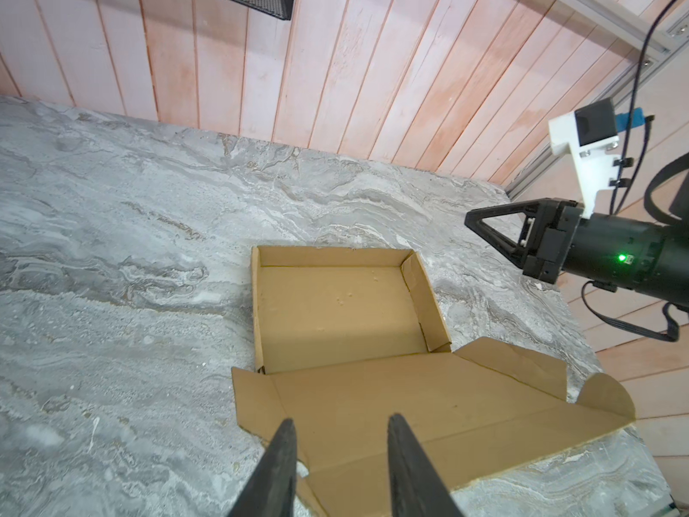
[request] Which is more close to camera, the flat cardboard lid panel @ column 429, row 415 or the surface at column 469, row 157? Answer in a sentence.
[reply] I'd say the flat cardboard lid panel @ column 429, row 415.
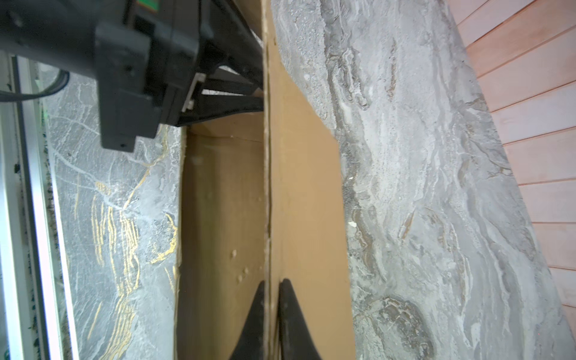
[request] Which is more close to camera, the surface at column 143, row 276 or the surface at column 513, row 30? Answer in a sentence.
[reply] I'd say the surface at column 143, row 276.
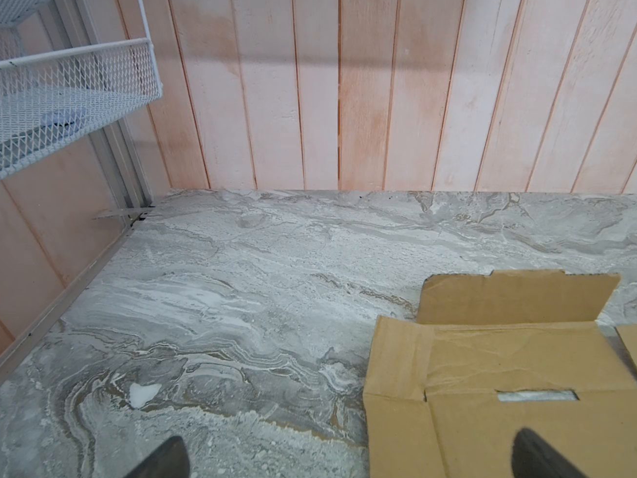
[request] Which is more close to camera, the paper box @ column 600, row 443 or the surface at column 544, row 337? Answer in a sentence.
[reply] I'd say the paper box @ column 600, row 443.
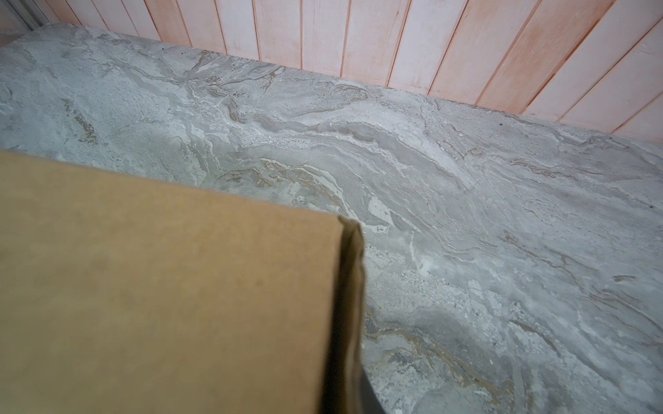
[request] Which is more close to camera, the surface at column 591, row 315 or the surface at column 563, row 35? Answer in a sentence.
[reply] I'd say the surface at column 591, row 315.
